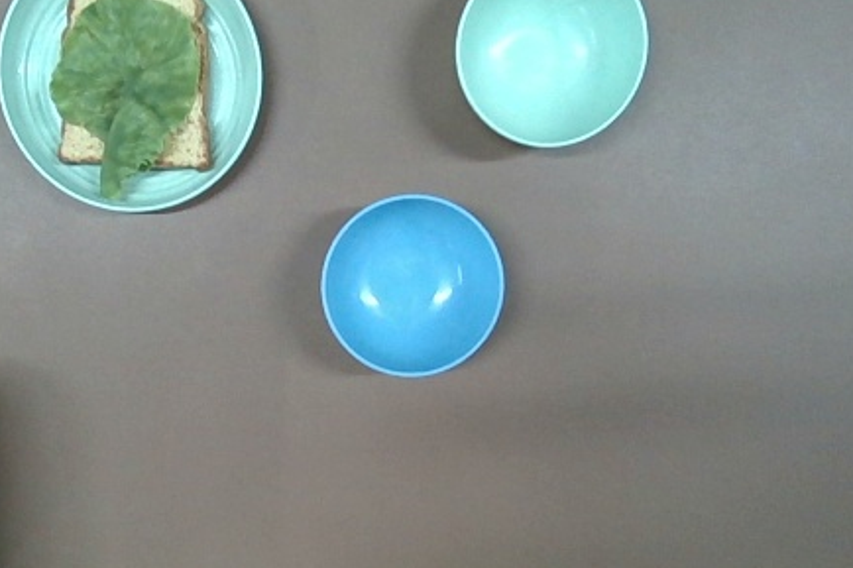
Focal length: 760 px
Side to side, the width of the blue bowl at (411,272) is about 137 mm.
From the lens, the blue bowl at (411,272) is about 611 mm away.
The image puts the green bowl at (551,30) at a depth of 574 mm.
